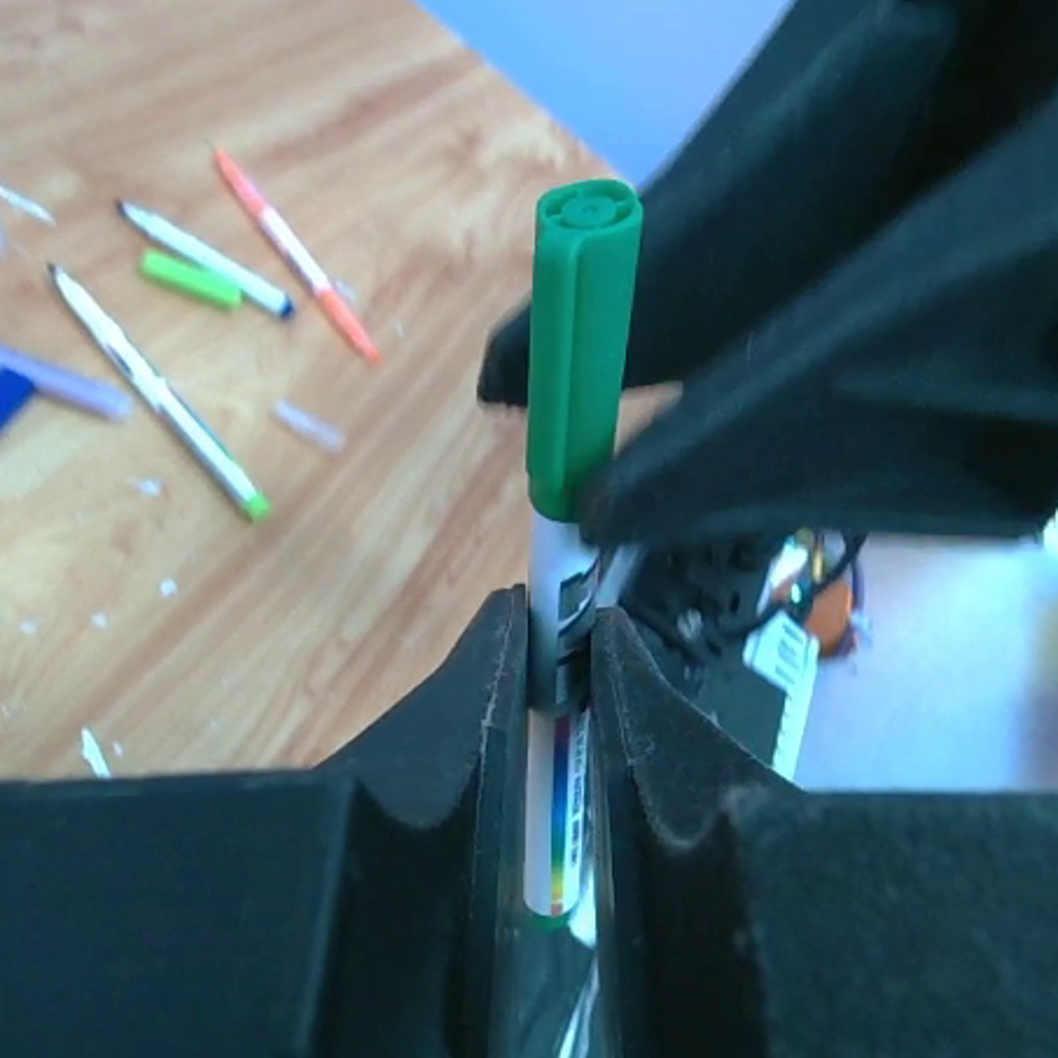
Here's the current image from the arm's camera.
Q: Width across the green cap at x=589, y=223, please.
A: 1.1 cm
Q: How big is the green cap at x=589, y=223 along its longest side?
A: 4.2 cm
Q: Would you say the white pen at x=148, y=381 or the pale red pen at x=253, y=199 is farther from the camera?
A: the pale red pen
Q: Please give distance of the green cap at x=589, y=223 from the pale red pen at x=253, y=199.
A: 39.9 cm
Q: Estimate how far from the lens the green cap at x=589, y=223 is.
A: 9.8 cm
